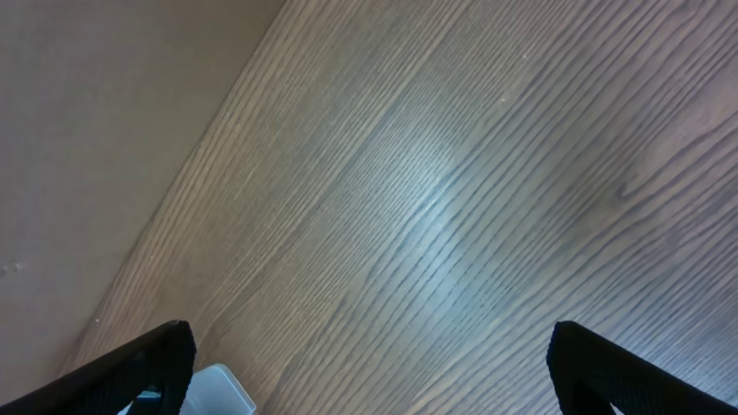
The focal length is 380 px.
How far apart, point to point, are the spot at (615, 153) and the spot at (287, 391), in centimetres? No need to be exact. approx. 40 centimetres
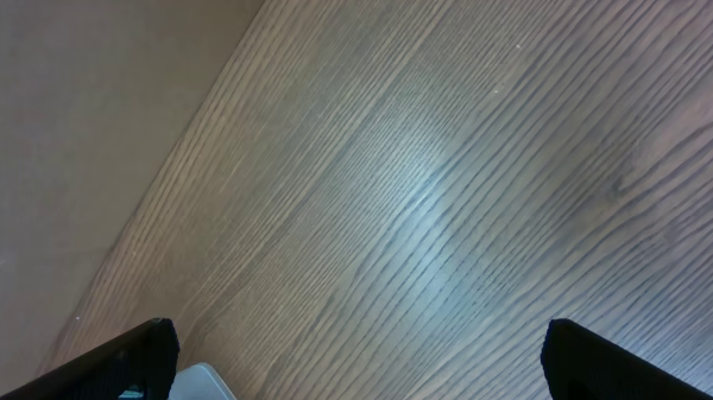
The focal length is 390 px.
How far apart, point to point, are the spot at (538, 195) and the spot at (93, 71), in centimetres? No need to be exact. approx. 39 centimetres
